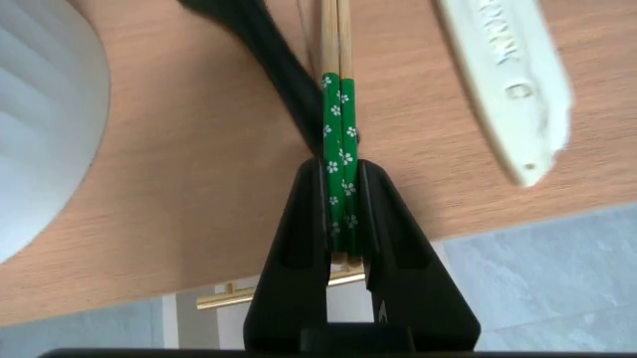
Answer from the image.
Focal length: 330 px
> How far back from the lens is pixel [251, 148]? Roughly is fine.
17 cm.
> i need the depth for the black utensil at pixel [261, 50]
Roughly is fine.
17 cm.
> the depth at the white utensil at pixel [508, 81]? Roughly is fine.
16 cm.
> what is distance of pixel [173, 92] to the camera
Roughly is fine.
17 cm.
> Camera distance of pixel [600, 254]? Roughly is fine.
82 cm.
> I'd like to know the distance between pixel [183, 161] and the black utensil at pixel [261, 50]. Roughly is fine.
7 cm.
